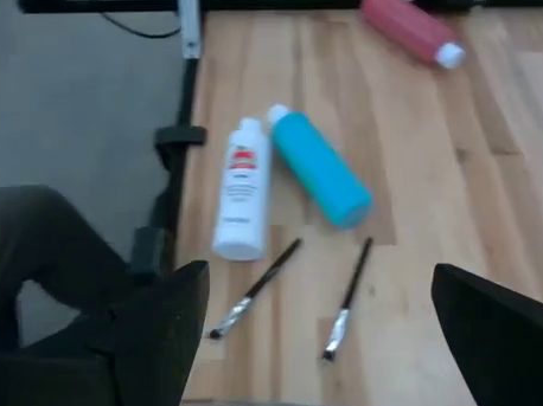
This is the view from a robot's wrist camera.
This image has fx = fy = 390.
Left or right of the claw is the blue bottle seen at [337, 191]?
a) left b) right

b

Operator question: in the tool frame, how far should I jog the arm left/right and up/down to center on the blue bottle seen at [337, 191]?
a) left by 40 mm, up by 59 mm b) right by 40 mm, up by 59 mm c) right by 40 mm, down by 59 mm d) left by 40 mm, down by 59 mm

c

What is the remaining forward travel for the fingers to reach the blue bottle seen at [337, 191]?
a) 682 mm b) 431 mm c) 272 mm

c

